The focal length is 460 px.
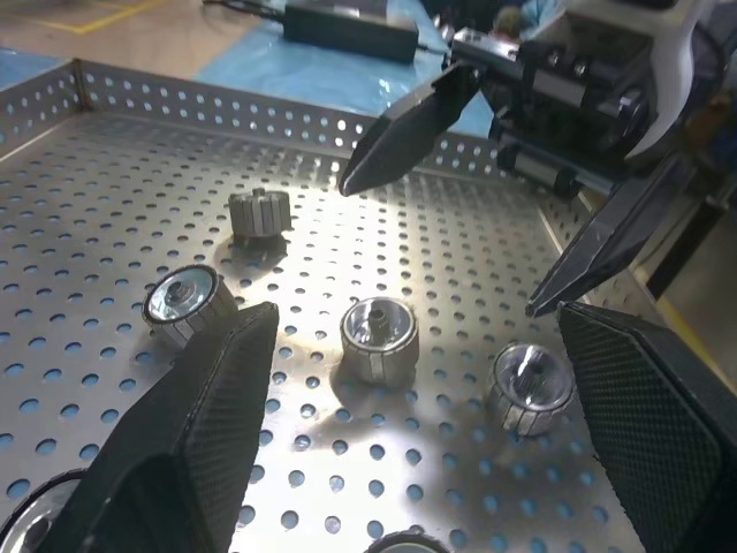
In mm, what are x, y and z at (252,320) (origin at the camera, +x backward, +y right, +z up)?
(-89, -23, -8)

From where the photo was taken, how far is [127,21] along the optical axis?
1.969 feet

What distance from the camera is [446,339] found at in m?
0.239

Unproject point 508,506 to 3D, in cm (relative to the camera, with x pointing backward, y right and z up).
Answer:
(-17.3, 5.3, -8.7)

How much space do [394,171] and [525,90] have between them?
0.058 meters

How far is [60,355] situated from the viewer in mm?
192

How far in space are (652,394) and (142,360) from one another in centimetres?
19.5

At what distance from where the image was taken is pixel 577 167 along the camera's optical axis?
0.570 ft

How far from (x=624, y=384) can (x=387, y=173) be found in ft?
0.394

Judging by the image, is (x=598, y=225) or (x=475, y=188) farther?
(x=475, y=188)

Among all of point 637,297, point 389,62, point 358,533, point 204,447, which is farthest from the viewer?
point 389,62

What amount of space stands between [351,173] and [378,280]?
11.0cm

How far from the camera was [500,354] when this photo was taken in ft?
0.678

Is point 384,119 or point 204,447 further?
point 384,119

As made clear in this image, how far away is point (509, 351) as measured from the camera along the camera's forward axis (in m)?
0.206

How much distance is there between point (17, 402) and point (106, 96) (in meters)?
0.297

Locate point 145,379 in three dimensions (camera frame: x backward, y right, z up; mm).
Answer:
(-190, -95, -42)

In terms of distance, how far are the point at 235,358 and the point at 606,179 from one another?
0.151m

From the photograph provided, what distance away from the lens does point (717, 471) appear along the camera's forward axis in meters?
0.058

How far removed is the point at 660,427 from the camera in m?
0.068

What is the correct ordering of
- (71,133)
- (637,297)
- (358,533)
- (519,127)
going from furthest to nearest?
1. (71,133)
2. (637,297)
3. (519,127)
4. (358,533)

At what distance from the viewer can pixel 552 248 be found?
32.8 cm
